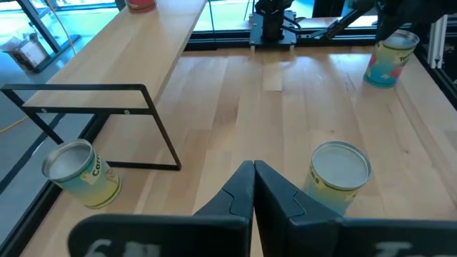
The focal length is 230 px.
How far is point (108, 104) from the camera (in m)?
0.31
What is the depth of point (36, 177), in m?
1.43
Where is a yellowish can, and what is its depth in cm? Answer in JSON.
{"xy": [340, 168], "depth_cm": 27.8}
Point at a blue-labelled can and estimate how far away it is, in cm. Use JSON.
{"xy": [394, 49], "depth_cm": 44.5}
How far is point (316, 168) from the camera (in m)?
0.28
